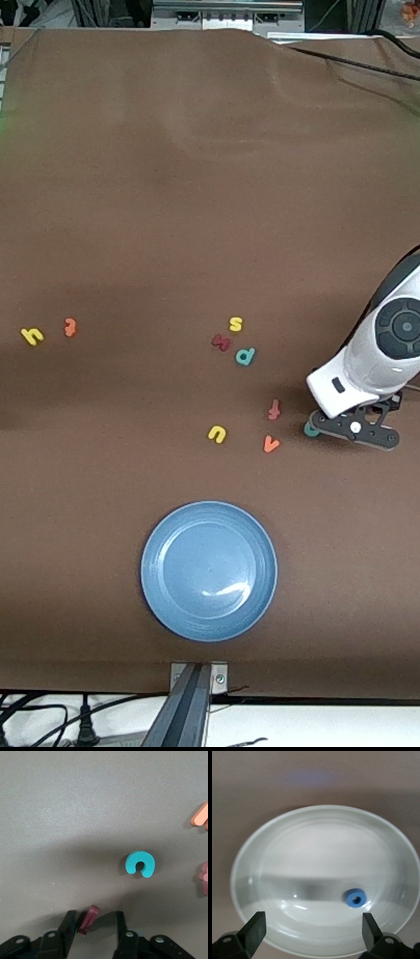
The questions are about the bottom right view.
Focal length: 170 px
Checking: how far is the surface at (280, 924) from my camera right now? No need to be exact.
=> around 22 centimeters
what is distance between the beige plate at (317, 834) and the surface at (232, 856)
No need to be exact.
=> around 10 centimeters
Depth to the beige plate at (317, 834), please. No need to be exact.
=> around 17 centimeters
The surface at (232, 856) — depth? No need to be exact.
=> around 19 centimeters
